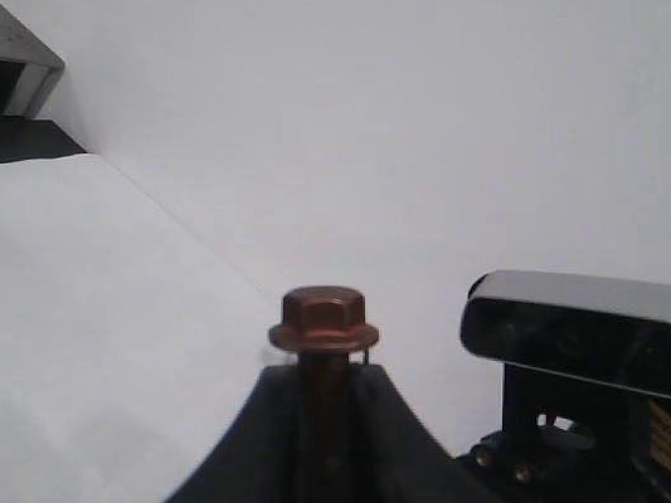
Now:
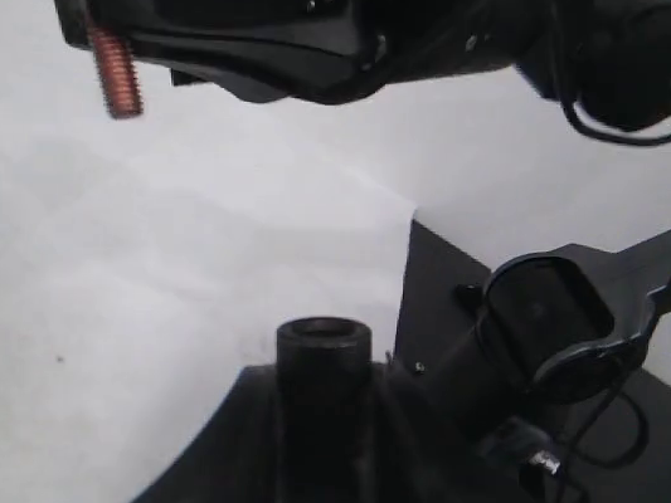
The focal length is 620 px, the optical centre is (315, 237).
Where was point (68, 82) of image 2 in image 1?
[142, 303]
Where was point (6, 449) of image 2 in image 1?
out of view
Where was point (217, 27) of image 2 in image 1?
moved
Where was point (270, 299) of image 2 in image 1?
out of view
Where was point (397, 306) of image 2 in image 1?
out of view
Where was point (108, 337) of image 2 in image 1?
out of view
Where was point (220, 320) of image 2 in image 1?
out of view
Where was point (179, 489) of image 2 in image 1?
on the gripper
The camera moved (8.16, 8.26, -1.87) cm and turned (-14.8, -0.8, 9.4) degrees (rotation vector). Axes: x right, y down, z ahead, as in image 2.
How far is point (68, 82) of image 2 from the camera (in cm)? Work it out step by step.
Match in image 1: (142, 303)
Lens distortion: small
Without the rotation = (142, 303) rotated by (14.8, 0.8, -9.4) degrees = (151, 169)
Disparity in y = 169 - 82 = 87 px
Pixels from centre = 169 - 237 = -68 px
Depth = (focal length · move down - pixels from centre · move ahead) / disparity = (620 · 8.26 - (-68) · (-1.87)) / 87 = (5121.2 - 127.16) / 87 = 4994.04 / 87 = 57.4 cm
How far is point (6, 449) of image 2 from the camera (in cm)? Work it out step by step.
Match in image 1: out of view, so can't triangulate
Depth ≈ 31.3 cm
